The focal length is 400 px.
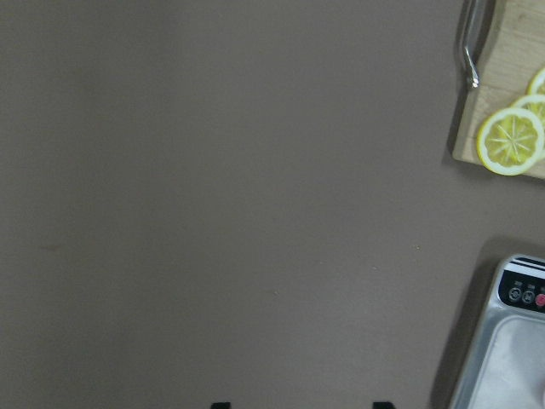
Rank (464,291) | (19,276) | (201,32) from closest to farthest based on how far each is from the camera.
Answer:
(201,32) → (19,276) → (464,291)

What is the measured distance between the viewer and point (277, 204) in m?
0.358

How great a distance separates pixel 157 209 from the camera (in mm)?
347

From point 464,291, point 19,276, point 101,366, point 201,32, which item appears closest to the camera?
point 201,32

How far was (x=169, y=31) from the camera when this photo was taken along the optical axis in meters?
0.321

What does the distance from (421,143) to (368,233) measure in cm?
9.6

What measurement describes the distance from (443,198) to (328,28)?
18.6 cm

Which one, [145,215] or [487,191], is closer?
[145,215]

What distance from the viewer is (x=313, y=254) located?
370mm

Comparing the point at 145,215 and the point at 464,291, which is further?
the point at 464,291

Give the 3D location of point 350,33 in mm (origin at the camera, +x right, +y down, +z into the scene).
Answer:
(66, -147, 336)

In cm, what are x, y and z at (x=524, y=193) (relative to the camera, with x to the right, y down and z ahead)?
(24.2, -1.2, 38.0)

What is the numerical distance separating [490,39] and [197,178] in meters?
0.277

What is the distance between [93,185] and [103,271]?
0.253 ft

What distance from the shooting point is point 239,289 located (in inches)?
14.53

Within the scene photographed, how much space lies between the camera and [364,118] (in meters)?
0.351

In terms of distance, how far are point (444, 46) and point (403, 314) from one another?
252 mm

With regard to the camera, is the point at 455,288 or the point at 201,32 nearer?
the point at 201,32

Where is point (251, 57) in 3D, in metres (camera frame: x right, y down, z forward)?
(-0.018, -0.125, 0.332)

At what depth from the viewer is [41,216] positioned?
0.338m

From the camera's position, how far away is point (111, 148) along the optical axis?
0.334 meters

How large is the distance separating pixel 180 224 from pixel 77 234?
8.9cm

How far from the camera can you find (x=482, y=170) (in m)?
0.371
